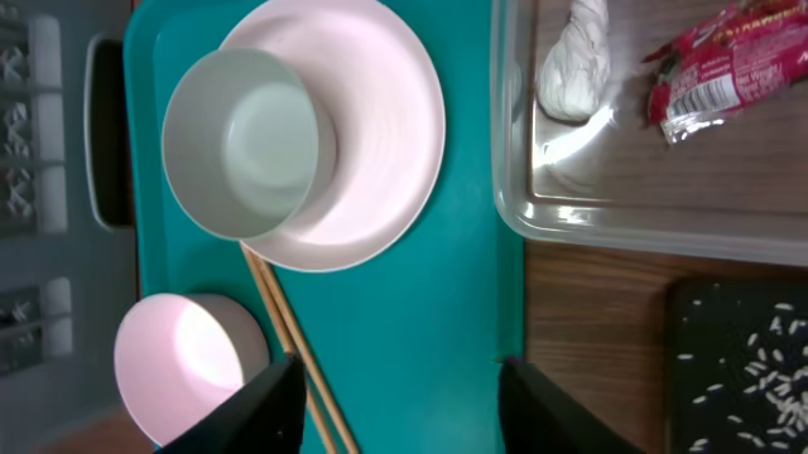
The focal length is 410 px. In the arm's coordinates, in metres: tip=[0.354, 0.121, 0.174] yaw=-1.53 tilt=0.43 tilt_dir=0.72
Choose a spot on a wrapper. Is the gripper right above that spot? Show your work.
Wrapper: pixel (726, 63)
Spot straight below the gripper: (479, 254)
Error right in the image: about 0.126 m
Error up in the image: about 0.109 m
Image right, in the arm's axes = (cos(yaw), sin(yaw)) = (cos(-1.53), sin(-1.53)) = (0.041, -0.999)
Image up, in the arm's axes = (-sin(yaw), cos(yaw)) = (0.999, 0.041)
Move = error right * image right + error up * image up = 0.126 * (0.041, -0.999) + 0.109 * (0.999, 0.041) = (0.114, -0.121) m
Goal = tip + move = (0.354, 0.121) + (0.114, -0.121) = (0.468, 0.000) m
Distance to move = sqrt(0.114^2 + (-0.121)^2) = 0.166 m
Lined up (within 0.02 m)? 0.166 >= 0.02, so no
